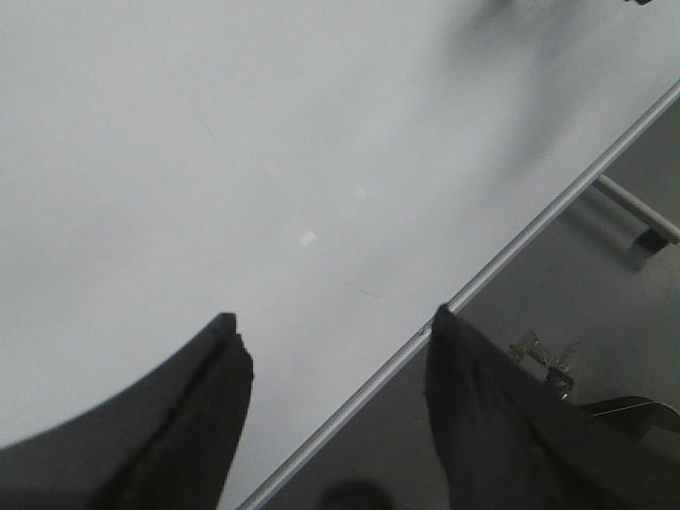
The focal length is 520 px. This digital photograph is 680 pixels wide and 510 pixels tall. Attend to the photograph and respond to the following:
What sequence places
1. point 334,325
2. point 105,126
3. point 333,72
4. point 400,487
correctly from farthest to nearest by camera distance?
point 400,487 → point 334,325 → point 333,72 → point 105,126

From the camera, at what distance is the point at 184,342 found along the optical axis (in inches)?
12.59

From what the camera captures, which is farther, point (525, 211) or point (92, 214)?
point (525, 211)

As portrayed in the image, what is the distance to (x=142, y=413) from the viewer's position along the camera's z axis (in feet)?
0.248

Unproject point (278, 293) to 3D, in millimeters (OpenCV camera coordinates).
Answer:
(-41, 42, 346)

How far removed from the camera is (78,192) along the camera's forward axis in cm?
26.1

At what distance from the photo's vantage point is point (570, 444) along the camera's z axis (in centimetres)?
7.0

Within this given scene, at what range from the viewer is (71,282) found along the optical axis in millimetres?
273

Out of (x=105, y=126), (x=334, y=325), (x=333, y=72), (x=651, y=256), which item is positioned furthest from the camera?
(x=651, y=256)

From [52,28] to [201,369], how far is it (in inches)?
8.22

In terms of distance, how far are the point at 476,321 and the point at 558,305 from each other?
183 millimetres

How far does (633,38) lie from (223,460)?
0.493 metres

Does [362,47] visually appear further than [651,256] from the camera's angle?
No

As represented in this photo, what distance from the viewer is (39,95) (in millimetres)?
238

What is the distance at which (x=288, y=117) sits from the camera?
0.308 meters

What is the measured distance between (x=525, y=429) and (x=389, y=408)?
1.072 metres

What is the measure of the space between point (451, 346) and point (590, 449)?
0.128ft

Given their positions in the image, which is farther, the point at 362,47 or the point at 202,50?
the point at 362,47

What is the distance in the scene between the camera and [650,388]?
3.498 ft

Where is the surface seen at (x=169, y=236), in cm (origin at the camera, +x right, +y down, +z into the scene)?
(-9.6, 0.3, 29.4)

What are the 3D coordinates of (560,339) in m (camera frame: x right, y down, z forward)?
(0.470, 0.231, 1.123)

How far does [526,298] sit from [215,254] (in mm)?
993

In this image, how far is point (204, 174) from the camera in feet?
0.961
